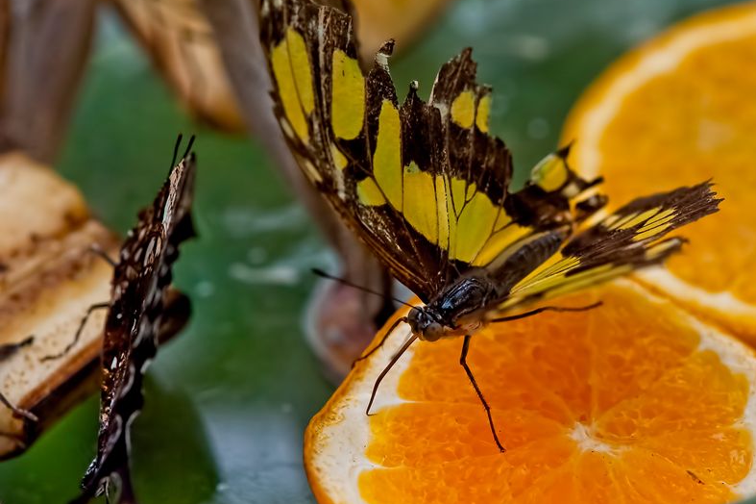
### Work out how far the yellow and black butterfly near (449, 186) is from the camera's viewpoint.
Estimated at 0.282 m.

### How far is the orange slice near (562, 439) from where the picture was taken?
It's 0.268 m away.

